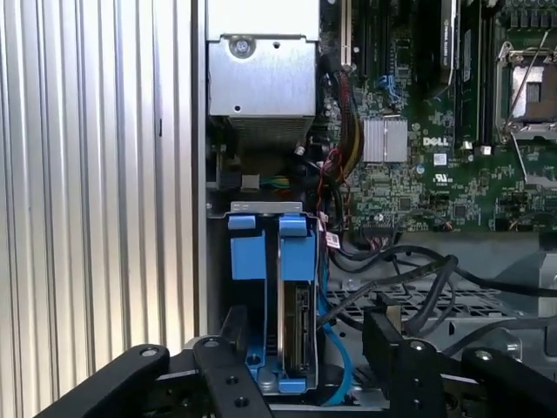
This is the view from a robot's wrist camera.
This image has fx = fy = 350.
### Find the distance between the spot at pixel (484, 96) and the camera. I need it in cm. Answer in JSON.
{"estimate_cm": 34.8}

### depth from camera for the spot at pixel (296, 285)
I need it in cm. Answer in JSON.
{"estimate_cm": 21.6}

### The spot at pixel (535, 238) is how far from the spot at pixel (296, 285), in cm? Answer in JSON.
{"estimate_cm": 31.0}

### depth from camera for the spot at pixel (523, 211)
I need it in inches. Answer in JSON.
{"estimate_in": 13.8}

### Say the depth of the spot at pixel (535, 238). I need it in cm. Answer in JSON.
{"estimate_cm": 37.0}

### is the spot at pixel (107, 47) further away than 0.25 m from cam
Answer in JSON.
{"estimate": true}

